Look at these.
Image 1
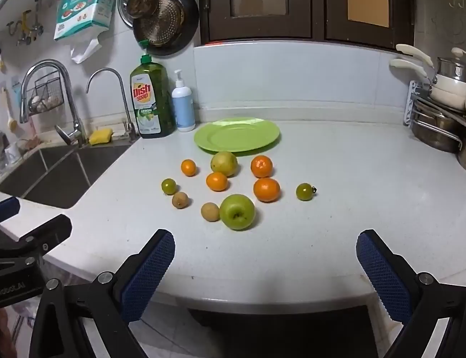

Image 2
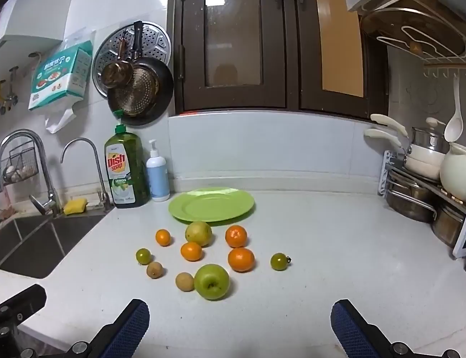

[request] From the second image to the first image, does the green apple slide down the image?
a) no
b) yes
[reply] a
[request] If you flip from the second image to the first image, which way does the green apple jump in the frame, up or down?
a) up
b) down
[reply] a
